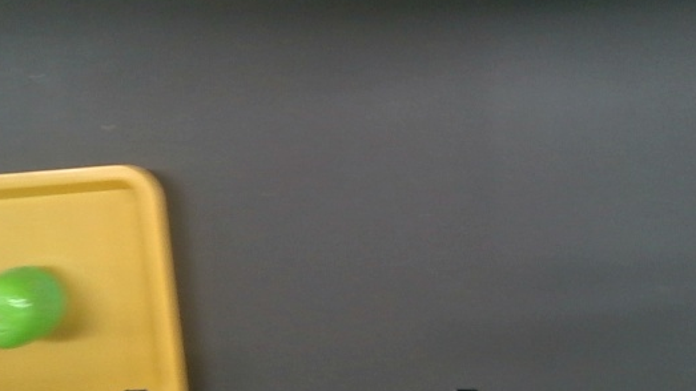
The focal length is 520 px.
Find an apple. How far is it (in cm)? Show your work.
Position in the image: (12, 306)
Opposite edges: (2, 273), (27, 342)
Apparent size = sqrt((27 - 2)^2 + (342 - 273)^2) = 73 px
True size: about 7.0 cm
Depth = focal length * true size / apparent size = 520 * 7.0 / 73 = 49.9 cm
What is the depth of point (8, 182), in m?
0.491
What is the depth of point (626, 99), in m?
0.548
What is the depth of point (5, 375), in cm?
53.5
